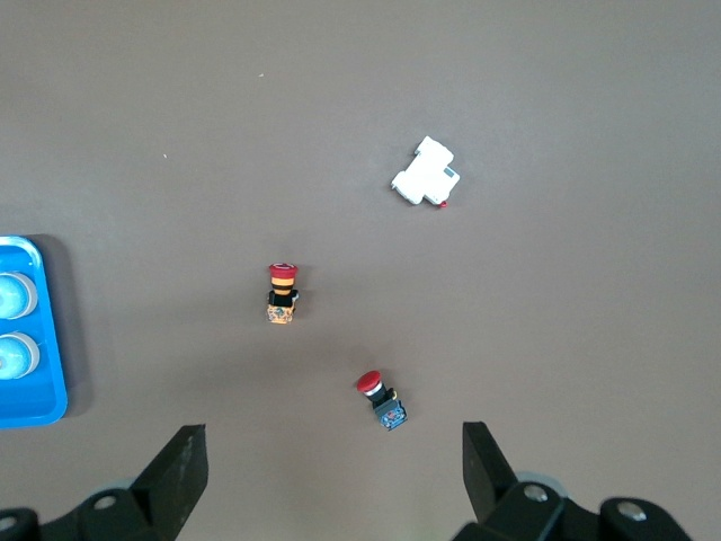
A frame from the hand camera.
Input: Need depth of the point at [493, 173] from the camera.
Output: 583 millimetres or so.
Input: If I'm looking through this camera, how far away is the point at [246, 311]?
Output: It's roughly 609 millimetres from the lens.
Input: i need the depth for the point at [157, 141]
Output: Roughly 579 millimetres from the viewpoint.
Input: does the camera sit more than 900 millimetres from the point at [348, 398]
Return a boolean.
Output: false
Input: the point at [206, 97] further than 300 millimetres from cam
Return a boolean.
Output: true
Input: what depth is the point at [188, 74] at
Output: It's 568 millimetres away.
